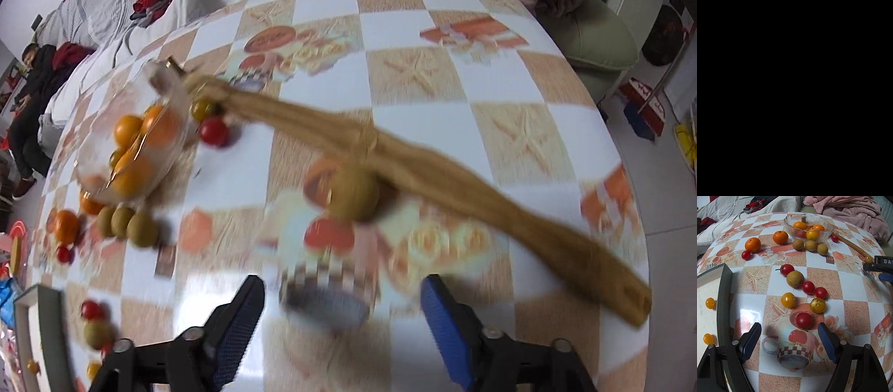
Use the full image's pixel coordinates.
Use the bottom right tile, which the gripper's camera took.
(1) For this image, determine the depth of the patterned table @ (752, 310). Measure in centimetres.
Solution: 13.5
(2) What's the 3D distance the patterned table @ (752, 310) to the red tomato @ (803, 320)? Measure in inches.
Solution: 3.2
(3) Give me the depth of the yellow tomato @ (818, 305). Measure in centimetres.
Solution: 12.4
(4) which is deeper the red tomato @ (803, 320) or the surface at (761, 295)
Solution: surface at (761, 295)
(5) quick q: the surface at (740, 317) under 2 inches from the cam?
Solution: no
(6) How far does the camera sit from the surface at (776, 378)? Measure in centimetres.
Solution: 9.4
